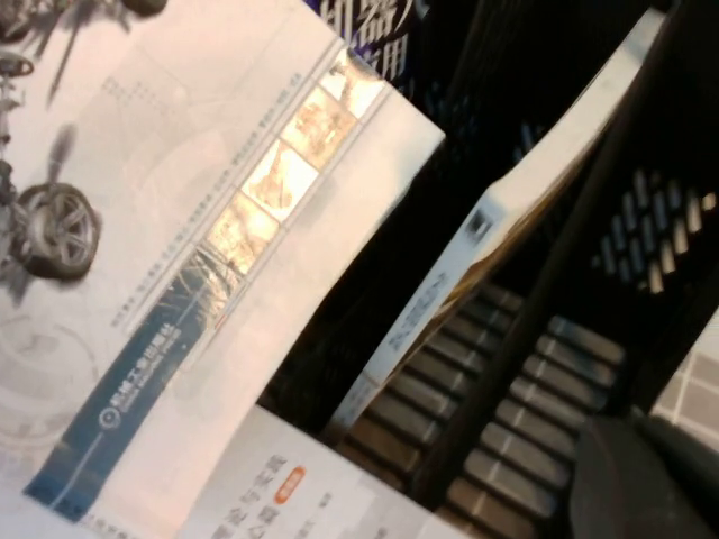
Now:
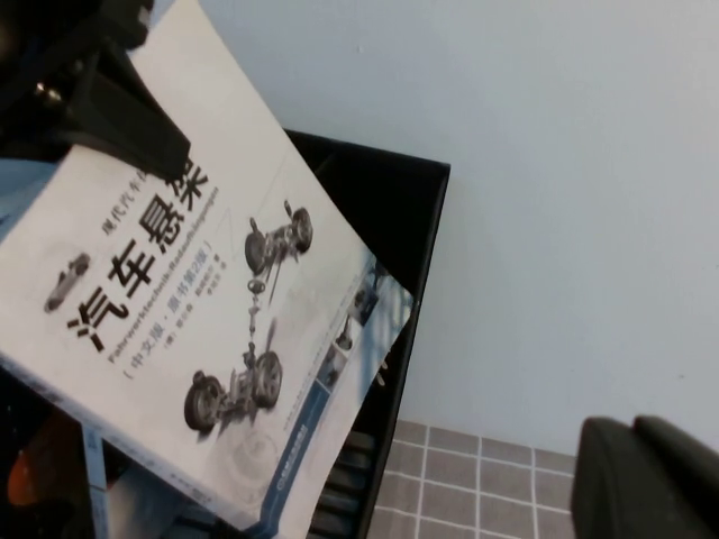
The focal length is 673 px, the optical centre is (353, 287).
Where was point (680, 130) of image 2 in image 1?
out of view
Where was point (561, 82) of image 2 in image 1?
out of view
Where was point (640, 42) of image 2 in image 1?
out of view
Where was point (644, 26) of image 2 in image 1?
out of view
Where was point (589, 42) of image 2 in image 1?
out of view
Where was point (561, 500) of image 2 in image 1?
out of view
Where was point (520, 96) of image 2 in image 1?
out of view
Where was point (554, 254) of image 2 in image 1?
out of view
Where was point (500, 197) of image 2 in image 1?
out of view
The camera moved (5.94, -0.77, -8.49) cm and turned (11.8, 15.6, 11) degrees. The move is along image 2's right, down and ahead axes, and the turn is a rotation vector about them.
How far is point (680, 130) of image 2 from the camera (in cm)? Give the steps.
In image 1: out of view, so can't triangulate
Depth by eye ≈ 44.7 cm
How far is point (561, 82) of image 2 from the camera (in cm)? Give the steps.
In image 1: out of view, so can't triangulate
Depth by eye ≈ 44.3 cm
